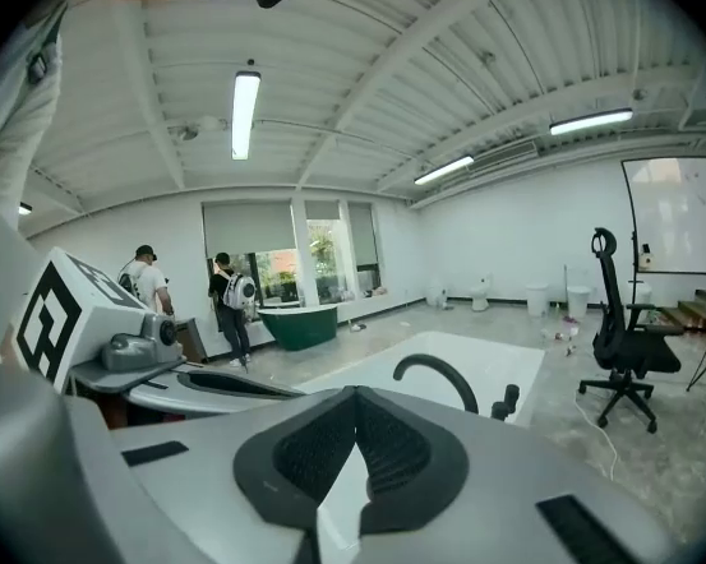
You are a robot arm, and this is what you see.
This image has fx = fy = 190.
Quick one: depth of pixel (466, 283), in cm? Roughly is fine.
Looking through the camera, pixel (466, 283) is about 407 cm away.
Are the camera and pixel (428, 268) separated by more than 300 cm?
Yes.
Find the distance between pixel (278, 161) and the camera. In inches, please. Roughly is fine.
The camera is separated from pixel (278, 161) by 103 in.
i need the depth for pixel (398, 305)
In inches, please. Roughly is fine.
From the viewpoint of this photo, pixel (398, 305) is 176 in away.
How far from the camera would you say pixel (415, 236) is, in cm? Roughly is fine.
The estimated depth of pixel (415, 236) from the camera is 476 cm.
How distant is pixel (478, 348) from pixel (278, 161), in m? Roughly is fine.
Measured point to point, pixel (278, 161) and pixel (478, 348) are 3.36 m apart.
